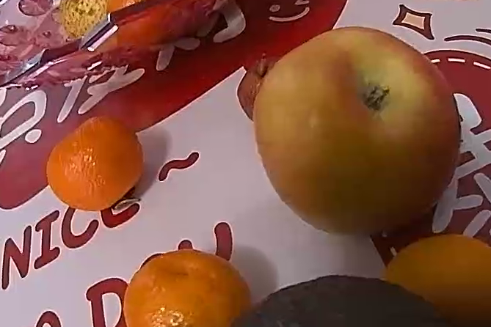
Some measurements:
Question: Suppose someone pokes the small orange fruit @ (x=446, y=280) so it slides left in the picture; does it go away from the centre or toward the centre of the frame?
A. away from the centre
B. toward the centre
Answer: B

Question: If you flipped this picture across its vertical axis, on which side of the mandarin @ (x=186, y=302) would the small orange fruit @ (x=446, y=280) be: left or right?
A. left
B. right
Answer: A

